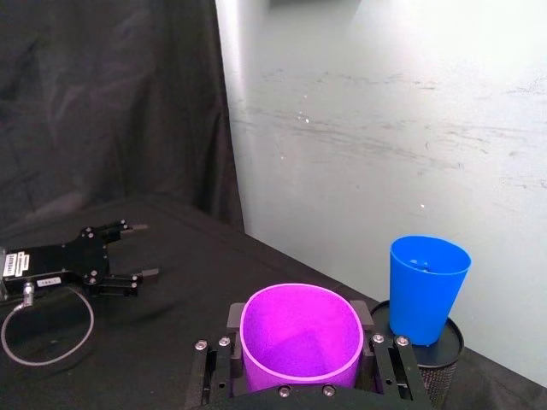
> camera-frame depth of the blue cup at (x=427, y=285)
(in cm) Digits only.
26.0
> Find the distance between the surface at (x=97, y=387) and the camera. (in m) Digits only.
0.359
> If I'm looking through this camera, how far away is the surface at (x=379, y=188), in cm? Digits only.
76.8
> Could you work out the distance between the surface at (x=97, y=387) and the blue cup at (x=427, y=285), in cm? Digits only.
35.1
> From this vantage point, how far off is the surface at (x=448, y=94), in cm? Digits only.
61.2
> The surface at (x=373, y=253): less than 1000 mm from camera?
yes
